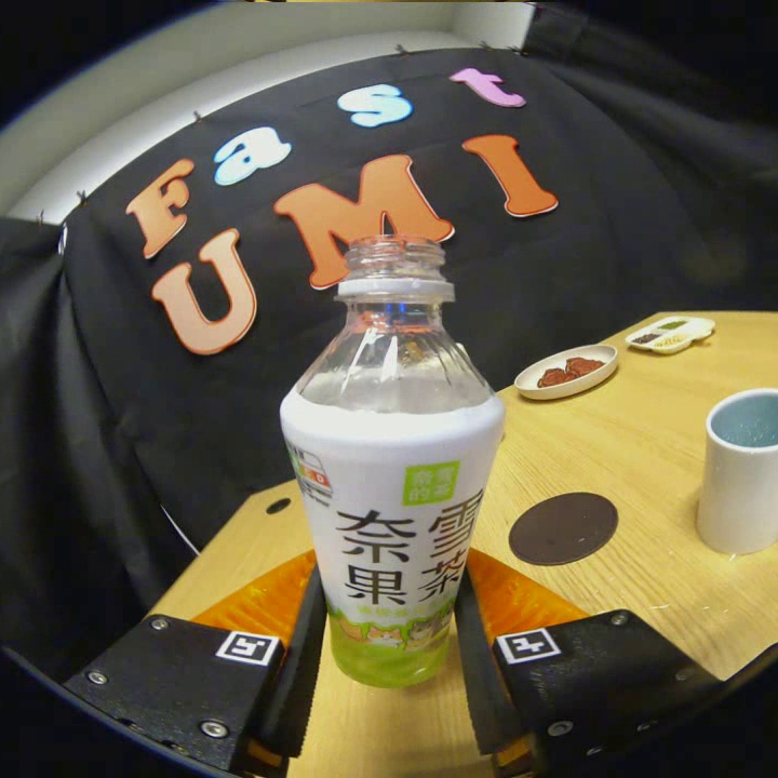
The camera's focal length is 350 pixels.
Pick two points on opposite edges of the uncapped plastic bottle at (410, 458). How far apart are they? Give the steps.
Actual size ≈ 5.1 cm
Edge pixels: (299, 484), (501, 437)
Size in the image = √((501 − 299)² + (484 − 437)²) = 207 px
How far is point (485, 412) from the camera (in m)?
0.08
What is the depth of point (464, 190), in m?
0.66
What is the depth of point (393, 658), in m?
0.10
